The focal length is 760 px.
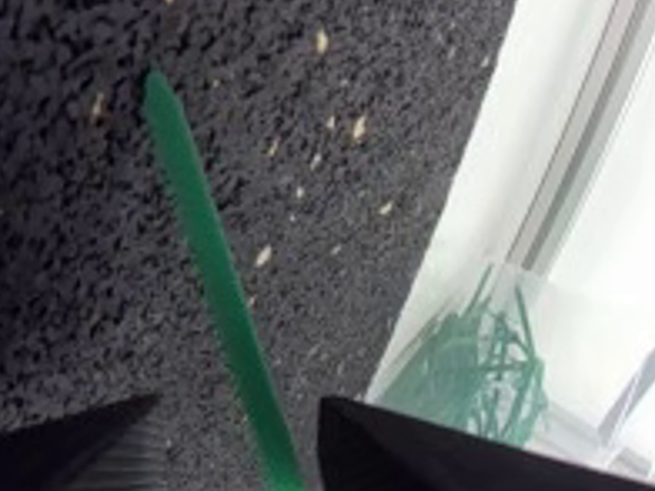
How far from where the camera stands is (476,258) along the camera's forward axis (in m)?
0.54

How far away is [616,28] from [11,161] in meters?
0.55

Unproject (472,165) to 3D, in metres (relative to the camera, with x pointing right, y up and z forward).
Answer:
(0.069, 0.037, 0.352)

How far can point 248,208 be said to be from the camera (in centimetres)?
14.3

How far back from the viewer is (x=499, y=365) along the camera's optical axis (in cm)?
46.3

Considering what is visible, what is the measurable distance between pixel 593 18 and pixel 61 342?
464 mm

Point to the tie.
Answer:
(218, 285)

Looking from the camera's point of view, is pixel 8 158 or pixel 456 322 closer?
pixel 8 158

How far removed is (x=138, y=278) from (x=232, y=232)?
0.03 meters

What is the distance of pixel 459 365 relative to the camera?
45.6cm

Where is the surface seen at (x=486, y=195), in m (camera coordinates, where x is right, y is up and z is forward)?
(0.091, 0.028, 0.428)

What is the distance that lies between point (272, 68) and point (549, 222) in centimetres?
56.9

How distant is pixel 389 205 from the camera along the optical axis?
21.9 cm

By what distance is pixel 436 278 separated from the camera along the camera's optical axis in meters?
0.42

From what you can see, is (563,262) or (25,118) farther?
(563,262)

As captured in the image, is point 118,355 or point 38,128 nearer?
point 38,128

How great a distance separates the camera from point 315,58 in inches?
5.23

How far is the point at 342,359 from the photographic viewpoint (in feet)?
0.89
